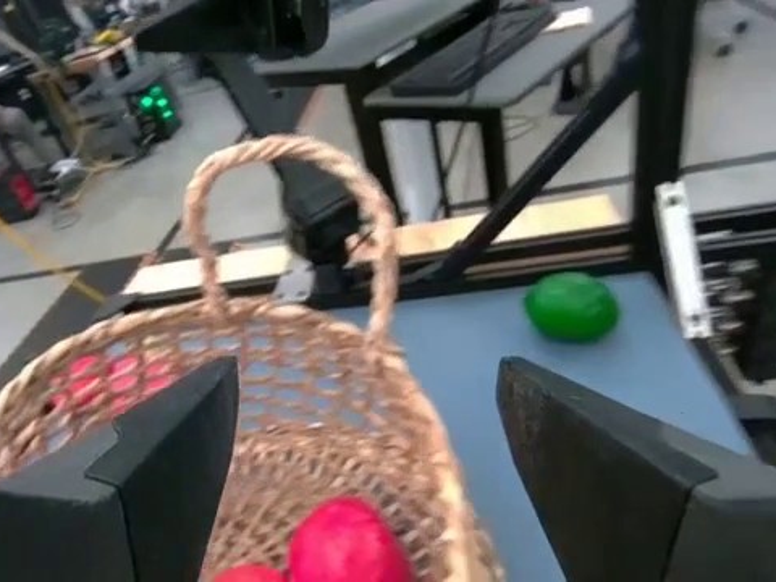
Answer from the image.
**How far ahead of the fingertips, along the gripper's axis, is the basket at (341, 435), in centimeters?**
Around 27.2 centimeters to go.

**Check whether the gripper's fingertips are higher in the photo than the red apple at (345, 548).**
Yes.

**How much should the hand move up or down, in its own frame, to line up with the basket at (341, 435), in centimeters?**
The gripper should go 20.1 centimeters down.

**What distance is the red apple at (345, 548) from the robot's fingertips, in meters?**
0.264 meters.

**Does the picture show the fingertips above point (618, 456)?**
Yes.

